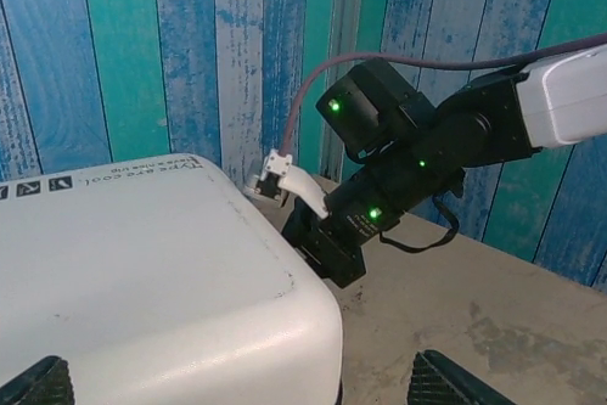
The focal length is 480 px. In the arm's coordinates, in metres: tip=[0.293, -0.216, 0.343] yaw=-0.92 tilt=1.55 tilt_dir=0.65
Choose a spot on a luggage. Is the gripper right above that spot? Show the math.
Luggage: pixel (139, 270)
Spot straight below the gripper: below the picture
Error right in the picture ≈ -0.069 m
Error up in the picture ≈ 0.193 m
Picture right, in the arm's axes = (cos(yaw), sin(yaw)) = (cos(-0.92), sin(-0.92)) = (0.606, -0.796)
Picture up, in the arm's axes = (-sin(yaw), cos(yaw)) = (0.796, 0.606)
Move = error right × picture right + error up × picture up = -0.069 × (0.606, -0.796) + 0.193 × (0.796, 0.606) = (0.112, 0.172) m
Goal = tip + move = (0.293, -0.216) + (0.112, 0.172) = (0.405, -0.044) m
Length of the move = √(0.112² + 0.172²) = 0.205 m
Lined up (within 0.02 m)? 0.205 ≥ 0.02, so no
